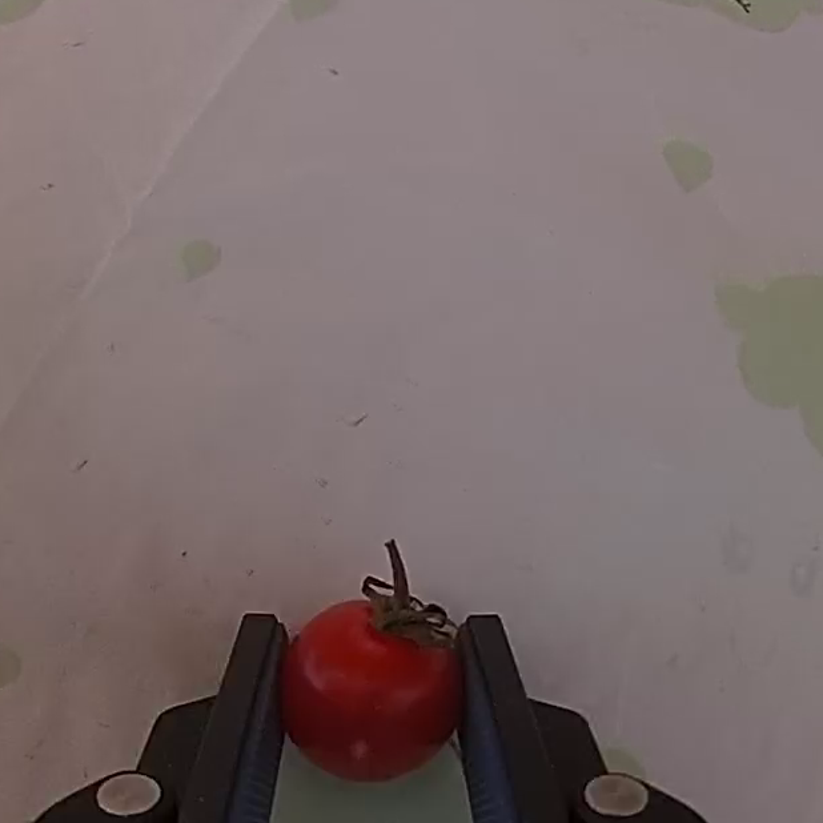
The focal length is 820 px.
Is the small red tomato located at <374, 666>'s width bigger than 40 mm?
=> no
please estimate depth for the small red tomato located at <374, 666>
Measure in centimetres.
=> 10.5
